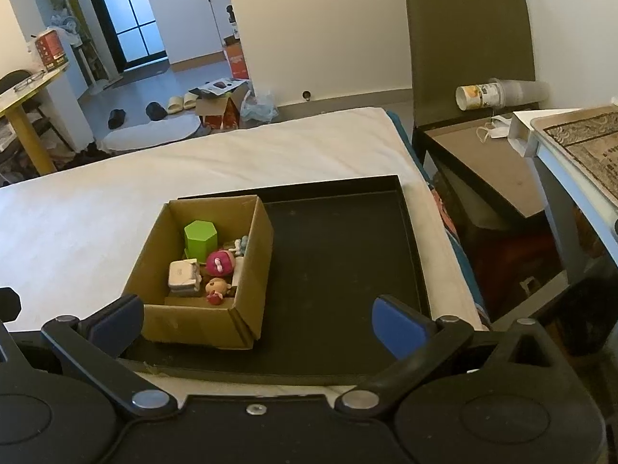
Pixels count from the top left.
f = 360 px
Query: From the camera's viewpoint, on which side of the face mask at 497,127 is the pink figurine at 221,263 not located: left or right?
Result: Right.
Query: If the aim is to nudge the pink figurine at 221,263 so it ends up further from the face mask at 497,127, should the gripper contact the pink figurine at 221,263 on its right or left side from the camera's perspective?
Result: Right.
Query: Tapping the box at 170,319 on its left edge sends it which way, toward the centre or away from the centre of the image?
Result: Toward the centre.
